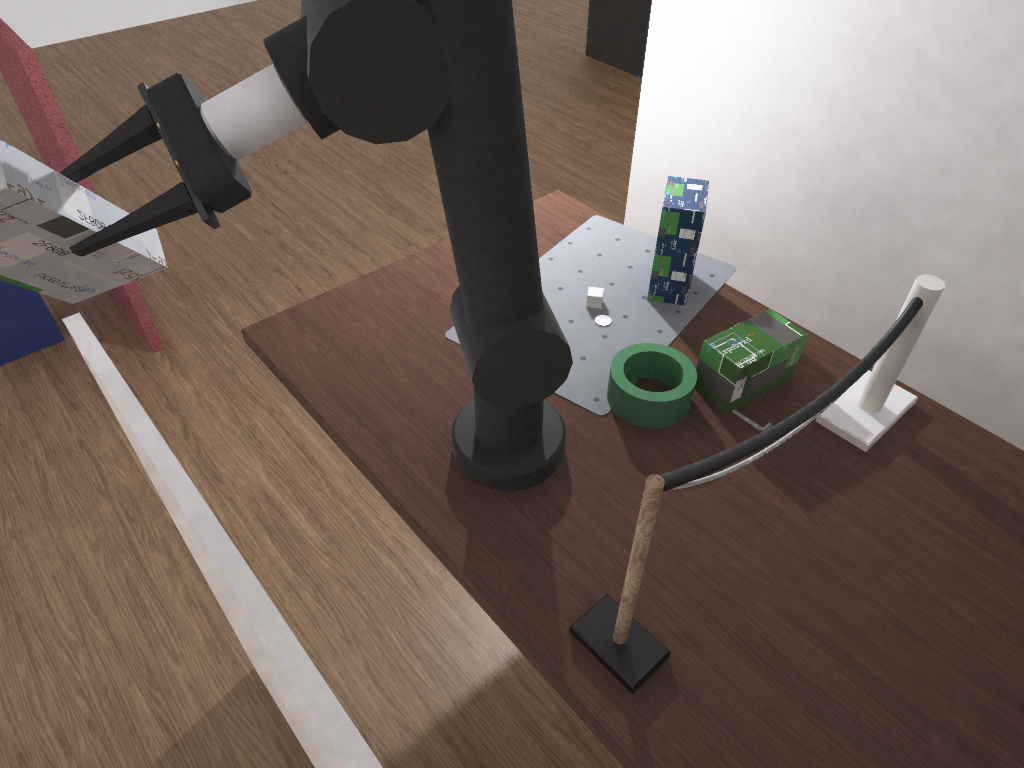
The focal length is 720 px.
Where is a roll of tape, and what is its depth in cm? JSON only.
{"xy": [656, 368], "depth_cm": 95.2}
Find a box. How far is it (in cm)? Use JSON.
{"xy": [678, 239], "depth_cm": 100.8}
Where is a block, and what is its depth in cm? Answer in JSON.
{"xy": [595, 297], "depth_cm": 106.2}
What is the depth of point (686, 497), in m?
0.827
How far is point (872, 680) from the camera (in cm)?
67.4
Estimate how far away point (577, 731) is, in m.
1.448
